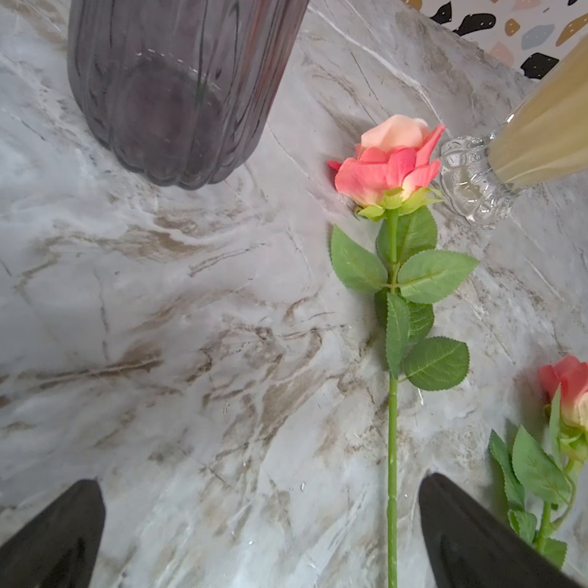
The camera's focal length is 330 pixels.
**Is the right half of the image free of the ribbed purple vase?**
yes

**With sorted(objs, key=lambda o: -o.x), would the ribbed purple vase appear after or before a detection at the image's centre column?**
after

